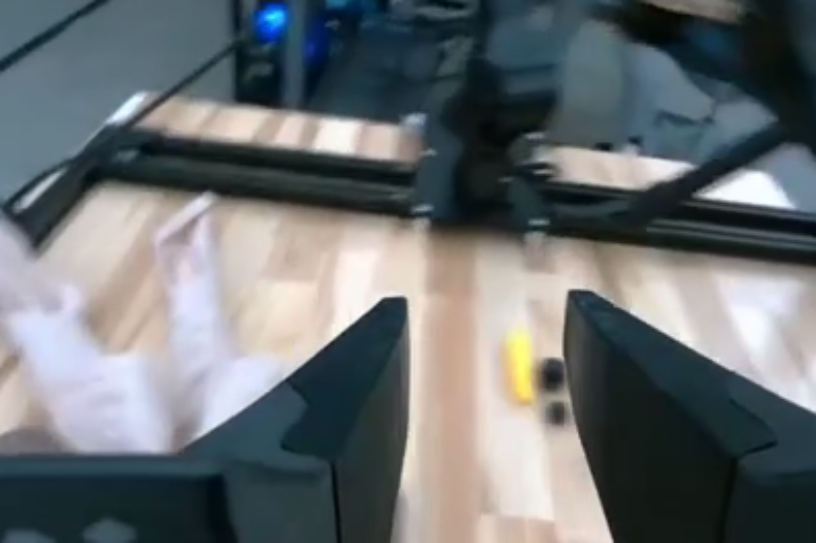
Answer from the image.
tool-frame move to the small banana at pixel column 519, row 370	Right 5.9cm, down 21.9cm, forward 31.6cm
